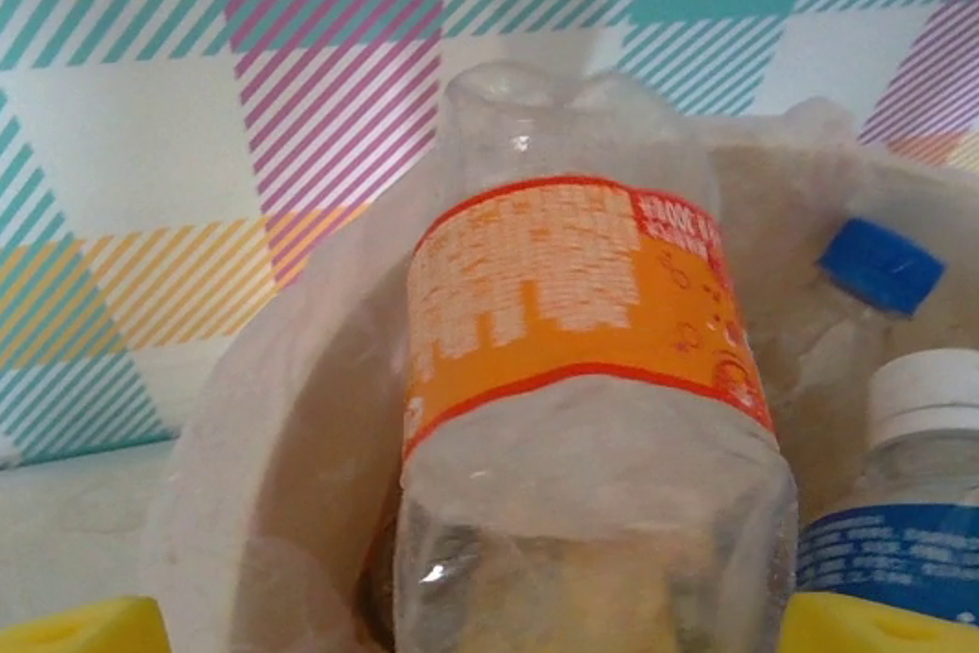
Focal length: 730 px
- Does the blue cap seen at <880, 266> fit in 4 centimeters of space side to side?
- yes
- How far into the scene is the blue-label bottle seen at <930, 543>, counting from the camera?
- 13.0 centimeters
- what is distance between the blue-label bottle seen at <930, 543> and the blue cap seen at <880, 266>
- 9.9 centimeters
